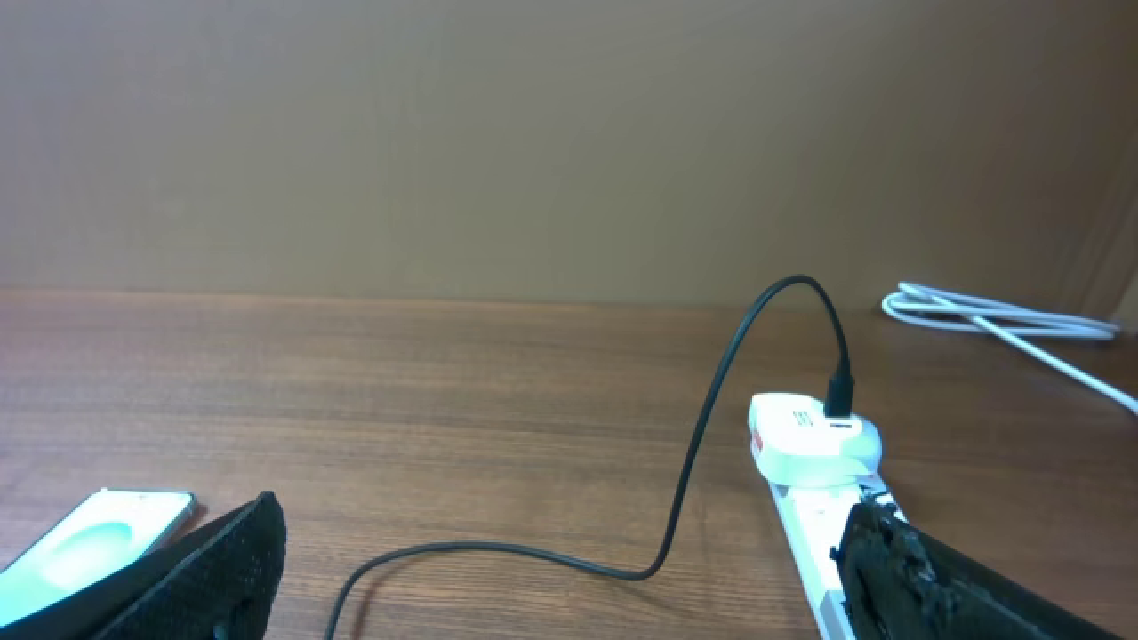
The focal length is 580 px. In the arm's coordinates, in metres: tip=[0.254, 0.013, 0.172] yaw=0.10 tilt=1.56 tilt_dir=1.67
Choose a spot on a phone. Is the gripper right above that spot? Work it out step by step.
Phone: at (120, 523)
Going straight down, the gripper lands: below the picture
Error right in the picture ≈ -0.256 m
Error up in the picture ≈ 0.175 m
Picture right, in the arm's axes = (cos(yaw), sin(yaw)) = (cos(0.10), sin(0.10)) = (0.995, 0.100)
Picture up, in the arm's axes = (-sin(yaw), cos(yaw)) = (-0.100, 0.995)
Move = error right × picture right + error up × picture up = -0.256 × (0.995, 0.100) + 0.175 × (-0.100, 0.995) = (-0.272, 0.149) m
Target = tip + move = (0.254, 0.013) + (-0.272, 0.149) = (-0.018, 0.162) m
Distance to move = √((-0.272)² + 0.149²) = 0.310 m
Lined up (within 0.02 m)? 0.310 ≥ 0.02, so no
